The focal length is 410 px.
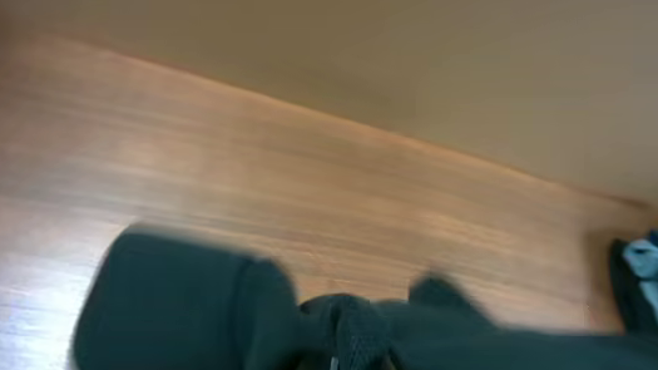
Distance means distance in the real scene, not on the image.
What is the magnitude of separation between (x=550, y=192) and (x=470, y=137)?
0.628 ft

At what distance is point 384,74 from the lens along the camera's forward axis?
1.929 ft

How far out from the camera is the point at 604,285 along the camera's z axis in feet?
2.06

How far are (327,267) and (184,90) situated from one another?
34.9 centimetres

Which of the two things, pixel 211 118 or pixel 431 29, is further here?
pixel 211 118

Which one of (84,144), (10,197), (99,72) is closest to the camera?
(10,197)

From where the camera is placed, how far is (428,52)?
21.30 inches

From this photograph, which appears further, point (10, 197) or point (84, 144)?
point (84, 144)

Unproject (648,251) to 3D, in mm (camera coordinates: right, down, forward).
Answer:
(495, 102, 594)

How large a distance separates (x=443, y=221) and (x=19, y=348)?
54.2cm

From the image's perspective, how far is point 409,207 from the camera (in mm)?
620

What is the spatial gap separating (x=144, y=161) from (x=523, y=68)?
0.52 meters

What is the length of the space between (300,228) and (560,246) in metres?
0.43

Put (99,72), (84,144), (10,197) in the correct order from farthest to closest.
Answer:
(99,72)
(84,144)
(10,197)

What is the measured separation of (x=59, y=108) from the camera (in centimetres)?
57.4

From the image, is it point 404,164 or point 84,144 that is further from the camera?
point 404,164

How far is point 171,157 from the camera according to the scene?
1.883 ft

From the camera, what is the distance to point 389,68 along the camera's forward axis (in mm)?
578

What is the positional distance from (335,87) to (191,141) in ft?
0.74

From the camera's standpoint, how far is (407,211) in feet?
2.02

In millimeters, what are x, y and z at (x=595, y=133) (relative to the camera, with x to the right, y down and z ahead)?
(417, -81, 613)

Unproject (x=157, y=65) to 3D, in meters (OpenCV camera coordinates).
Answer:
(-0.265, -0.184, 0.650)

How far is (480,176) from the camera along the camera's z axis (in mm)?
688
